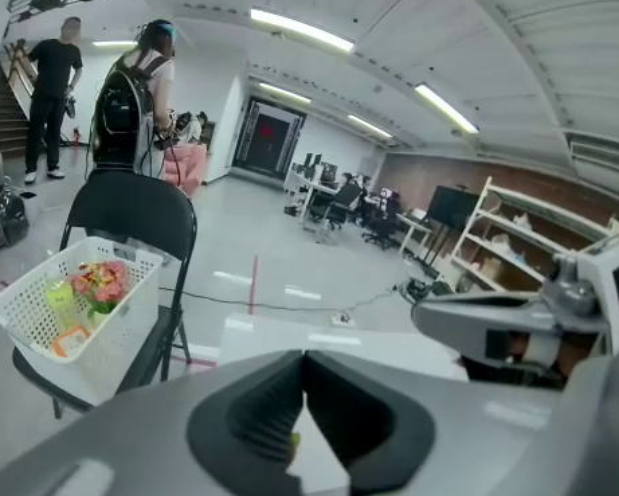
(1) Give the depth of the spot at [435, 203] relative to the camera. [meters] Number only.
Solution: 3.76
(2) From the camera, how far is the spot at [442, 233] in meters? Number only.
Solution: 3.74
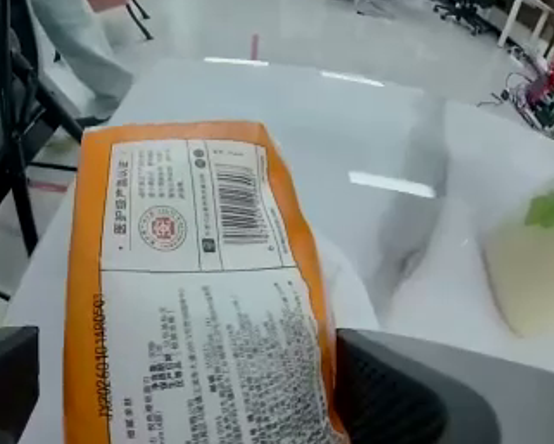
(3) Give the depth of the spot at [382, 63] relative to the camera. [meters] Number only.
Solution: 1.36
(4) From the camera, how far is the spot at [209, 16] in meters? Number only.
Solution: 1.50
